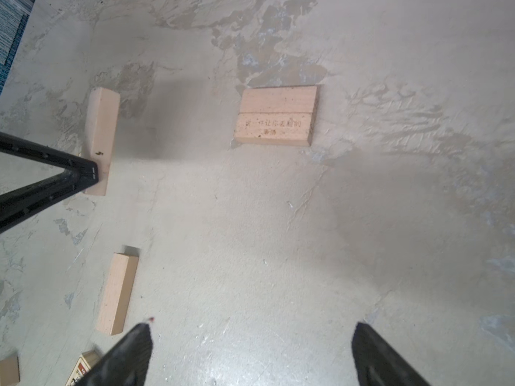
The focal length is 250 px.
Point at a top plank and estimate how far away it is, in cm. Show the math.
Location: (286, 99)
Edges: (242, 99), (316, 99)
Size in the image = 316 − 242 = 74 px
Real size ≈ 7.3 cm
Distance from the camera = focal length × real size ÷ size in the image = 250 × 7.3 ÷ 74 = 24.7 cm
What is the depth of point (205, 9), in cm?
32.7
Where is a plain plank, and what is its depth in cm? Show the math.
Location: (124, 263)
Edges: (103, 291), (129, 297)
Size in the image = √((129 − 103)² + (297 − 291)²) = 27 px
Real size ≈ 2.8 cm
Distance from the camera = focal length × real size ÷ size in the image = 250 × 2.8 ÷ 27 = 25.9 cm
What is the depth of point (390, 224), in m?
0.19
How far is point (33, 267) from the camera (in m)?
0.35
